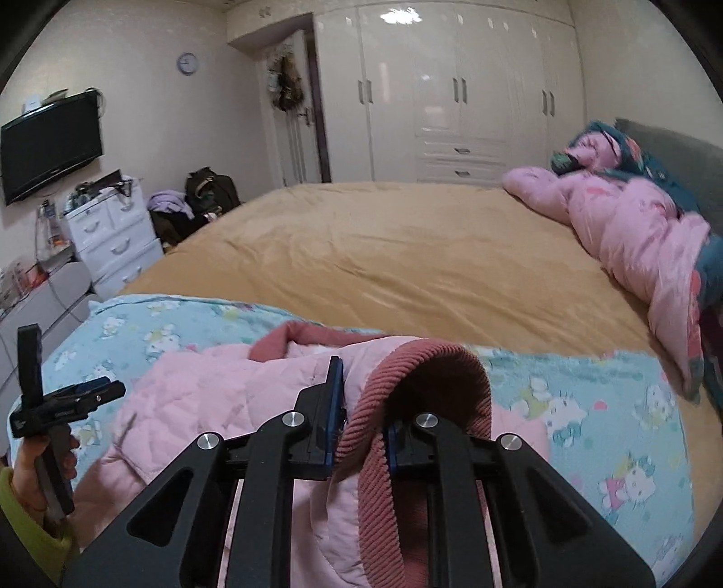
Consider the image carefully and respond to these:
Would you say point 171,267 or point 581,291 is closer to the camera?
point 581,291

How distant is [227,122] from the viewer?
6.547 ft

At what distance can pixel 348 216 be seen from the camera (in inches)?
37.56

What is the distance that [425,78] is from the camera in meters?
1.603

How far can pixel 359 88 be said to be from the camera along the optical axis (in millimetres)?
1775

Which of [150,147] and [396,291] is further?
[150,147]

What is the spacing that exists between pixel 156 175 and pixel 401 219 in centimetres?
181.6

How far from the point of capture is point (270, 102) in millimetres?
2337

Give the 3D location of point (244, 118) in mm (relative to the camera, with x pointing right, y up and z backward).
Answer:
(-1172, 1801, -2200)

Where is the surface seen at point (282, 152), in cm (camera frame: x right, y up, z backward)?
(-84.5, 156.7, -262.8)

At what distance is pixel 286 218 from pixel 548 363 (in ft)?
3.157

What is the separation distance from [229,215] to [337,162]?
4.541 feet

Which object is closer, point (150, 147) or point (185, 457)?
point (185, 457)

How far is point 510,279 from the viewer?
542 millimetres

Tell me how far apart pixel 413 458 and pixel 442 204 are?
3.503 ft

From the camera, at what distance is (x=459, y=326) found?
43.5 cm

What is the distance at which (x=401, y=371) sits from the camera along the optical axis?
0.085m

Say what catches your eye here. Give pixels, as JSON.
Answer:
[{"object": "round wall clock", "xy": [186, 64]}]
